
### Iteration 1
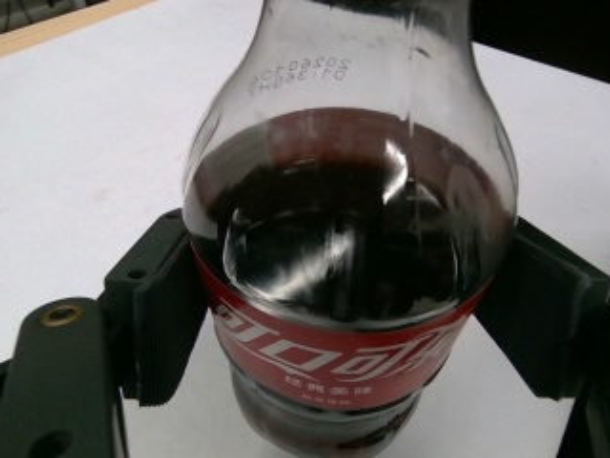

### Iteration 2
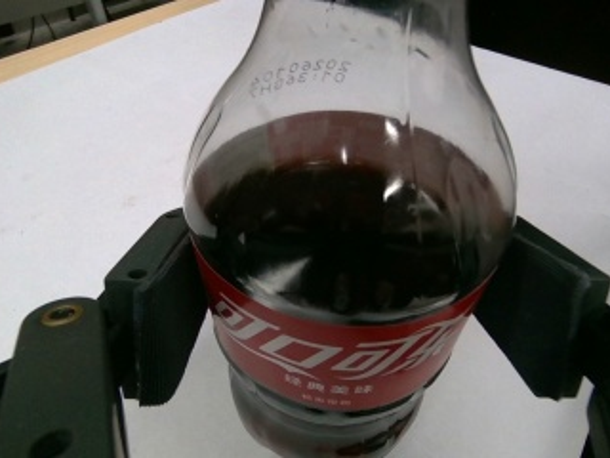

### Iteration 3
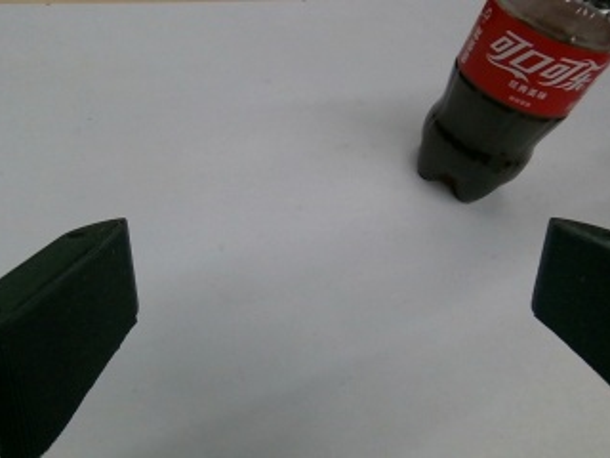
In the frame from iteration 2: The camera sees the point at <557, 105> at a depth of 37.8 cm.
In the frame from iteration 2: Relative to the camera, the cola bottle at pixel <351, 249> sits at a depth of 6.7 cm.
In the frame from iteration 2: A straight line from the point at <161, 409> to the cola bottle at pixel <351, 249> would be 16.4 cm long.
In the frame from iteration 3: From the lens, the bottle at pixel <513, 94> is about 18.7 cm away.
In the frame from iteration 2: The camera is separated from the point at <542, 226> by 27.5 cm.
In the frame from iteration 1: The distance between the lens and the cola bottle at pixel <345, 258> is 6.6 cm.
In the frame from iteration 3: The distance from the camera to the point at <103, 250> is 7.9 cm.
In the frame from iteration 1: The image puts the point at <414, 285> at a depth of 6.7 cm.
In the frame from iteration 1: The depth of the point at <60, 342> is 6.4 cm.
